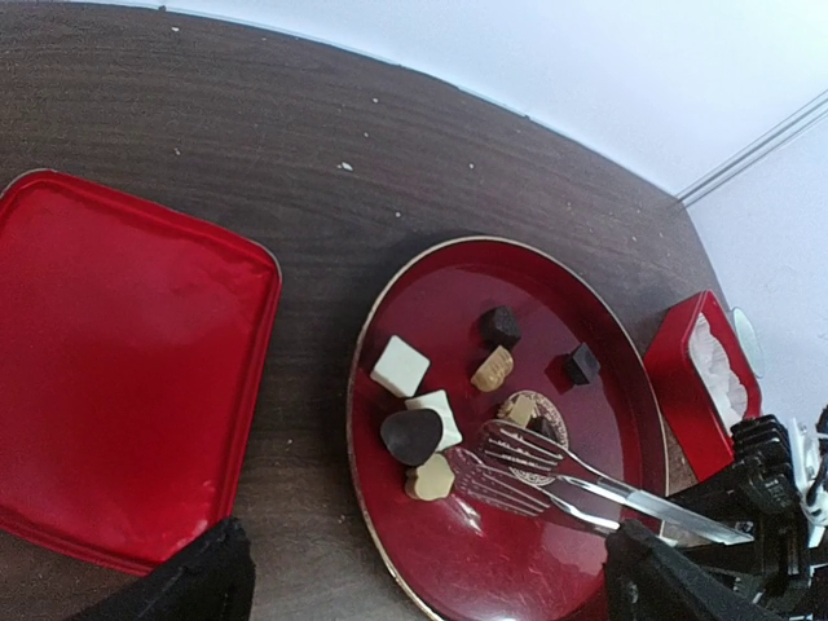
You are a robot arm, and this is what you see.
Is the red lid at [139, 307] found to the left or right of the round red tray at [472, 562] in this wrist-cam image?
left
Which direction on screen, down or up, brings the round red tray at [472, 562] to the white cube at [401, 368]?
up
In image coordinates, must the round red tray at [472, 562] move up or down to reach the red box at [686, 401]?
up
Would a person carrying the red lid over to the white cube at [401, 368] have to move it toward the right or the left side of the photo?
right
